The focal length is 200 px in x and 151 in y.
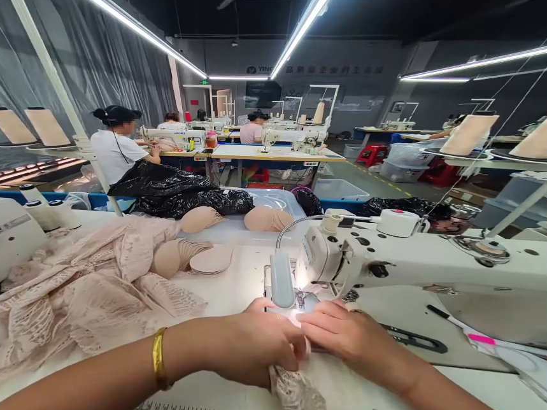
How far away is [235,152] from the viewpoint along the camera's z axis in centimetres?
160.7

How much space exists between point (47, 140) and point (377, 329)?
79.8 cm

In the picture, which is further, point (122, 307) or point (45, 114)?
point (45, 114)

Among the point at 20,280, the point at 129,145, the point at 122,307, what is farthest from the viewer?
the point at 129,145

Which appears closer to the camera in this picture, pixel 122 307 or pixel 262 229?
pixel 122 307

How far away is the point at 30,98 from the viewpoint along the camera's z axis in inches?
63.51

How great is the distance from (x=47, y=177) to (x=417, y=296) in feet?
12.037

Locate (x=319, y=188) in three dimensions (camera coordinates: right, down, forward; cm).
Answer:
(48.3, -24.0, 225.0)

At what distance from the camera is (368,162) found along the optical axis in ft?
13.504

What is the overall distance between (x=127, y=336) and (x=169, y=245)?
0.653 feet

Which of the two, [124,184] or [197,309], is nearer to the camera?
[197,309]

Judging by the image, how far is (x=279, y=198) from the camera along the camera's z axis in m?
0.780

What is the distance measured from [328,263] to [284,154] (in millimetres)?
1583

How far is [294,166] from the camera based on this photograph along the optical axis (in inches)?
72.87

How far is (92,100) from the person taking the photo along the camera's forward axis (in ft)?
7.699

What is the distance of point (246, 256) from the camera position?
47.5 centimetres

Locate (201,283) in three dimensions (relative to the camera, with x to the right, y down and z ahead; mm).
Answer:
(-143, 207, 384)

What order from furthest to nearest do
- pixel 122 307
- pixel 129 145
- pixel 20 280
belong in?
pixel 129 145, pixel 20 280, pixel 122 307

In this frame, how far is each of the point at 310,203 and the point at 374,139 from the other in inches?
163.00

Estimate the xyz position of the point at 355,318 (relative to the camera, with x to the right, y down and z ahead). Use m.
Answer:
(0.106, 0.202, 0.301)

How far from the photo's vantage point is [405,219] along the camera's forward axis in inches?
11.72

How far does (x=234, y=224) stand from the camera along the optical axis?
1.905 feet

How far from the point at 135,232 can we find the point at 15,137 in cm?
46.5
